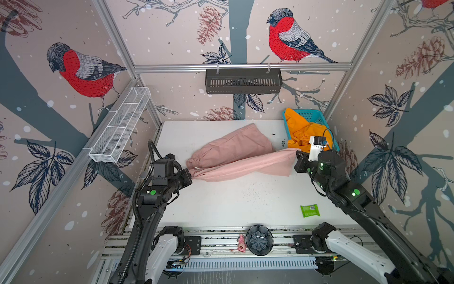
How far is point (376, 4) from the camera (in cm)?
75.5
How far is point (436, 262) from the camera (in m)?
0.57
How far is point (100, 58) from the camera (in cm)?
74.5
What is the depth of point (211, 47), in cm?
88.7
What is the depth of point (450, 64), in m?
0.51
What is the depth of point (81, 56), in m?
0.66
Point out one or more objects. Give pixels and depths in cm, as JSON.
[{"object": "white wire mesh basket", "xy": [120, 122], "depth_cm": 80.2}, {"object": "black hanging shelf basket", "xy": [268, 80], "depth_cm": 95.6}, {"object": "small pink toy", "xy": [242, 245], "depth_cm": 71.3}, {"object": "black round flower-shaped bowl", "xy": [259, 240], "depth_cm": 75.0}, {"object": "horizontal aluminium frame bar", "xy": [214, 68], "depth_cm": 91.4}, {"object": "green wipes packet", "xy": [312, 210], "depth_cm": 83.3}]
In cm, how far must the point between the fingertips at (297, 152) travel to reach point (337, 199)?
26.0
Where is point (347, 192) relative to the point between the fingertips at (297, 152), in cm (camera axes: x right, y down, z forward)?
4.5, 8.9, -24.1
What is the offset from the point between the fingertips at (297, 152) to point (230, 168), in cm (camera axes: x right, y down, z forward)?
-27.5, 7.3, 2.5
